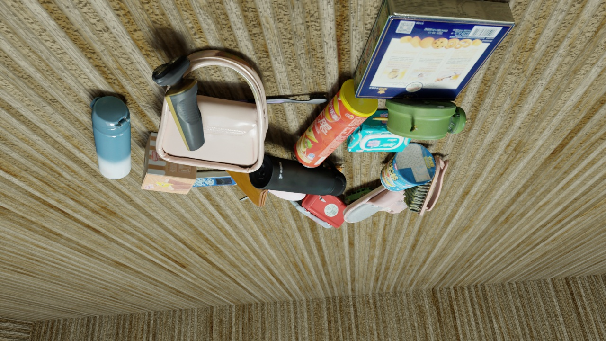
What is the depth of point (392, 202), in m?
1.10
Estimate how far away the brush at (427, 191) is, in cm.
103.8
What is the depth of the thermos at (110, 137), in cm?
81.0
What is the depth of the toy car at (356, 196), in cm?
118.3
